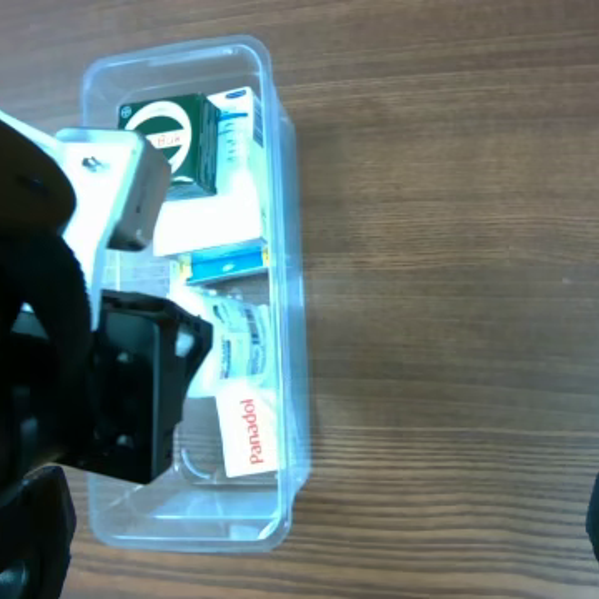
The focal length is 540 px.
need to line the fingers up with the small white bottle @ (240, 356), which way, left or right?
Left.
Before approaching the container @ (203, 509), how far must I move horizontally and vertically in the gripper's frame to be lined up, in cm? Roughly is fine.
Left 10 centimetres, then down 21 centimetres.
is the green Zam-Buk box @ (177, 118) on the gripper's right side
No.
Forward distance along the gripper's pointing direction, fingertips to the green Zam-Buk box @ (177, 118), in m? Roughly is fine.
0.29 metres.
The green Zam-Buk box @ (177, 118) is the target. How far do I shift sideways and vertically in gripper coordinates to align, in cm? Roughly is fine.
Left 11 centimetres, then up 3 centimetres.
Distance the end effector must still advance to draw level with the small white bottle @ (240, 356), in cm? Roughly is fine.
25 centimetres.
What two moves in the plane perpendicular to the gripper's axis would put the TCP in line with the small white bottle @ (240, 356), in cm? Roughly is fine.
Left 7 centimetres, then down 12 centimetres.
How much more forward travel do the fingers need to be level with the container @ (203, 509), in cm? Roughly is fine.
20 centimetres.
